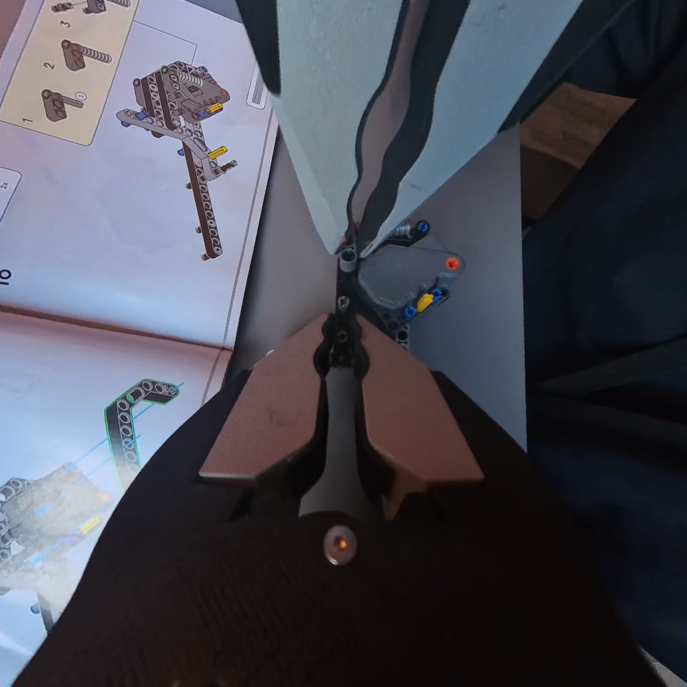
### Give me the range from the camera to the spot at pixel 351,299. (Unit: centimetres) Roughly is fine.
14 cm.

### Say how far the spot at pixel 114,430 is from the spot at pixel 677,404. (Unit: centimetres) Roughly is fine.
29 cm.

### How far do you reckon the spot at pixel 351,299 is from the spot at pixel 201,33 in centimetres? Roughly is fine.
18 cm.

